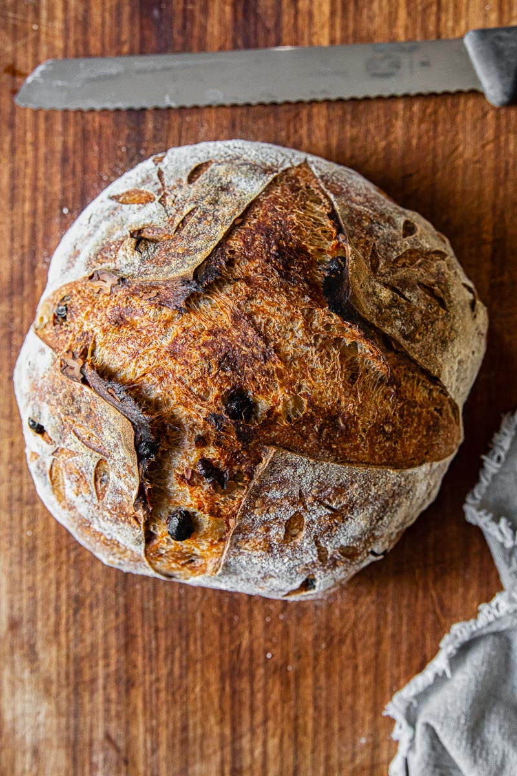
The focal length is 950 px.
Measured across, the loaf of bread seen at column 247, row 369 comes to 230 millimetres.
Looking through the camera, the loaf of bread seen at column 247, row 369 is about 437 millimetres away.
